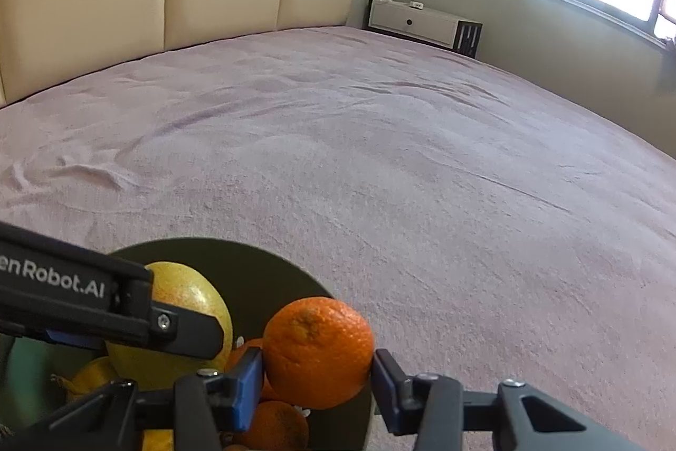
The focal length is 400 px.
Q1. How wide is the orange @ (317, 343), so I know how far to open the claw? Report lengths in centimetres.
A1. The orange @ (317, 343) measures 3.7 cm across.

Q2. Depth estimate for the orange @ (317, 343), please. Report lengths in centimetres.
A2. Relative to the camera, the orange @ (317, 343) sits at a depth of 12.6 cm.

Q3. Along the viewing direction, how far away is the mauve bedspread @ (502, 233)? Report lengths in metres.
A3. The mauve bedspread @ (502, 233) is at a depth of 0.413 m.

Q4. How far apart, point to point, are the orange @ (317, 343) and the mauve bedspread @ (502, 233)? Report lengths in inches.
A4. distance from the orange @ (317, 343) to the mauve bedspread @ (502, 233) is roughly 14.1 in

